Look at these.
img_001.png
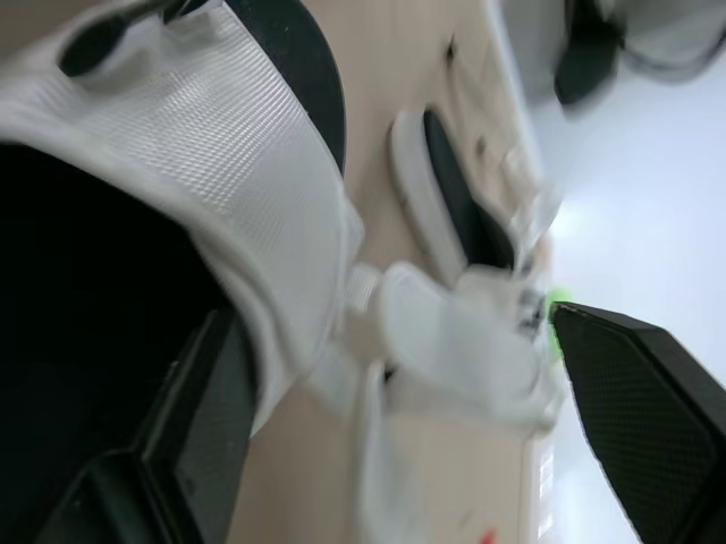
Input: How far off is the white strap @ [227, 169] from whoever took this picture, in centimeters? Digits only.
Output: 9.0
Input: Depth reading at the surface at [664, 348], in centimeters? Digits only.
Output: 7.1
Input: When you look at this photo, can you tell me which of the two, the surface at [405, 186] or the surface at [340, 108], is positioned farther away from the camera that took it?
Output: surface at [405, 186]
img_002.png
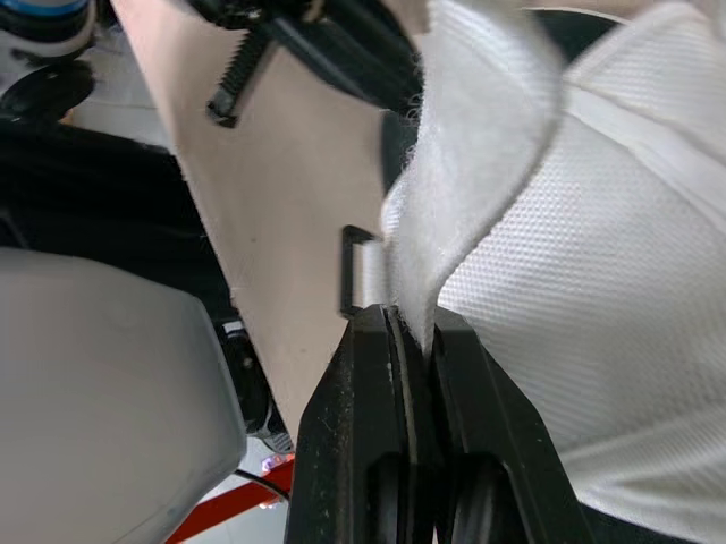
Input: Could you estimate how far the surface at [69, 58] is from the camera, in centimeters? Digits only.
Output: 26.5
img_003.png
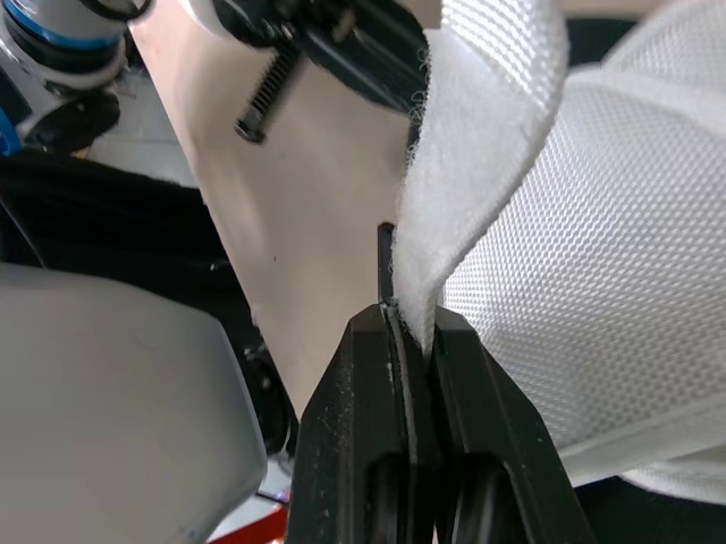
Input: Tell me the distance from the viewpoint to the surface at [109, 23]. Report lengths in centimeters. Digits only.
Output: 23.6
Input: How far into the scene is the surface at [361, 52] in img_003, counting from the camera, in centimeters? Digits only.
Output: 14.5
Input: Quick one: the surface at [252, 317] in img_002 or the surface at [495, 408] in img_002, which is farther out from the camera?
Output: surface at [252, 317] in img_002
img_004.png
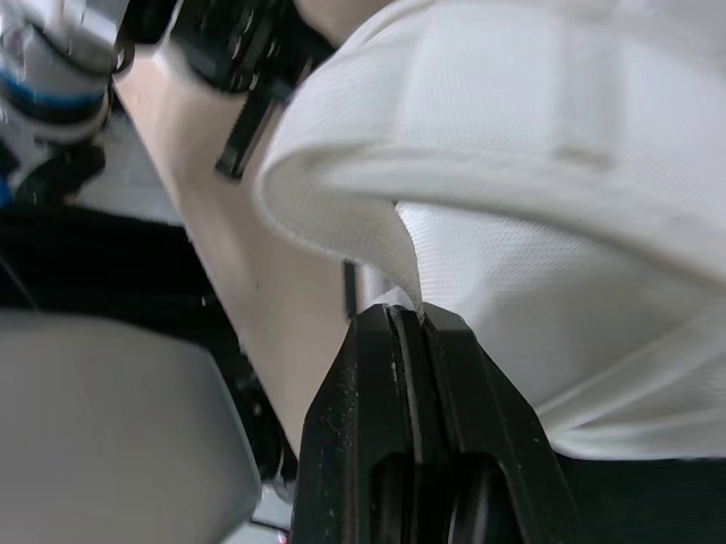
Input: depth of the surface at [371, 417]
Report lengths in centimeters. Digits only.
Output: 5.9
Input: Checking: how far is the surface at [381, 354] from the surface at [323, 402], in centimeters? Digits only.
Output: 1.1
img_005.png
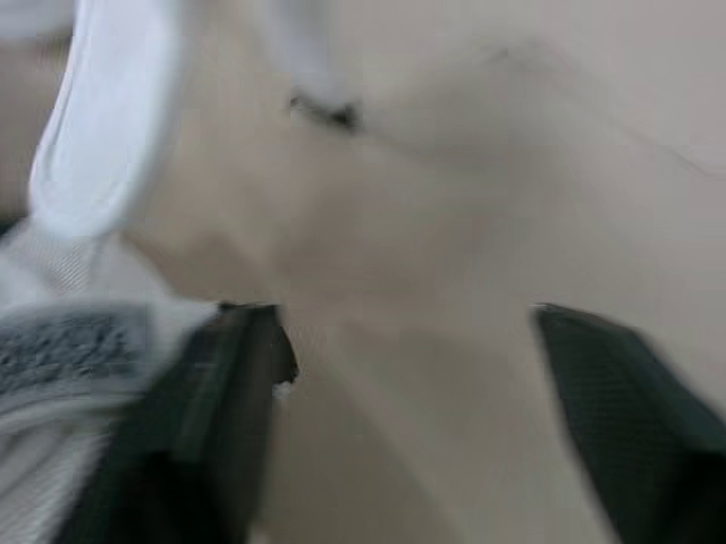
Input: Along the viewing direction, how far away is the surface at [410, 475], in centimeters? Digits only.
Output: 10.9
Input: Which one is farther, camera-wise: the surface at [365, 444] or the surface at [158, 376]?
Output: surface at [365, 444]
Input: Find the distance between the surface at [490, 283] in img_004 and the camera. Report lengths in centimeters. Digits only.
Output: 11.2
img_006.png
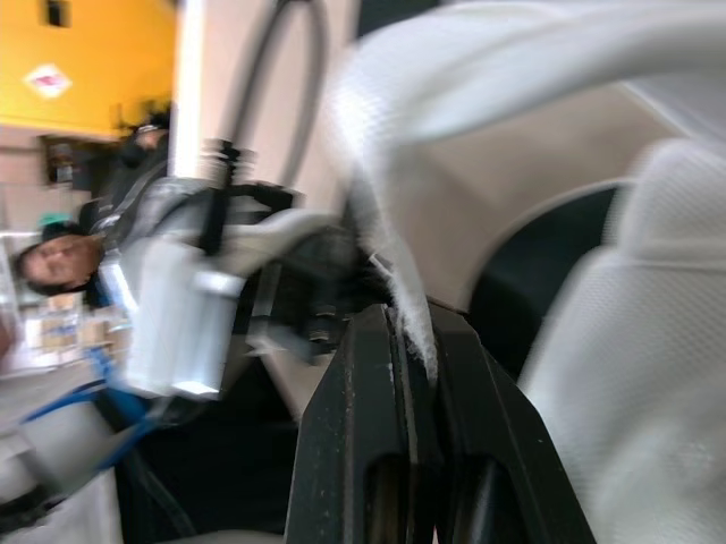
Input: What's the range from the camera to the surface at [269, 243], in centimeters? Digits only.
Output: 17.2
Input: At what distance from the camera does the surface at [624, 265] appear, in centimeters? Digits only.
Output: 14.9
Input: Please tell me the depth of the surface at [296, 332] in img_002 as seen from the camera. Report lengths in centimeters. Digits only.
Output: 24.2
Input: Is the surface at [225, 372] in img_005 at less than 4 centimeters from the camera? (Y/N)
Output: N
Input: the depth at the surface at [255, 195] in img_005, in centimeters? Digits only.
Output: 16.2
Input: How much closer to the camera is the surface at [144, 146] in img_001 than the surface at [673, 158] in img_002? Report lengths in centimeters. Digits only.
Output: 3.9
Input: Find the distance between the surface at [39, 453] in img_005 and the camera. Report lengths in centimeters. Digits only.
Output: 7.3
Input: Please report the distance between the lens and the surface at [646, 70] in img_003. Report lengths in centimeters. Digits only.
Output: 12.7
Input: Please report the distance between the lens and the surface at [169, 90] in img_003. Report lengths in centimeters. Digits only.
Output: 39.6
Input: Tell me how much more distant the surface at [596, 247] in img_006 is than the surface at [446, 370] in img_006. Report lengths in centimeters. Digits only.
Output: 9.2
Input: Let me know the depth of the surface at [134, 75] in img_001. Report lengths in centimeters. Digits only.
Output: 8.5
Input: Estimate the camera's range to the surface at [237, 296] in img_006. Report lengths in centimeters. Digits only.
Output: 12.3
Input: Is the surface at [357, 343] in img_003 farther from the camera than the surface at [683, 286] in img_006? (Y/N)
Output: N
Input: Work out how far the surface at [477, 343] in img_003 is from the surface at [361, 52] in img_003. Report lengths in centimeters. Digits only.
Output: 11.4
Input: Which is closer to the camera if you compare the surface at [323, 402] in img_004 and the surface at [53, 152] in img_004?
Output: surface at [323, 402] in img_004
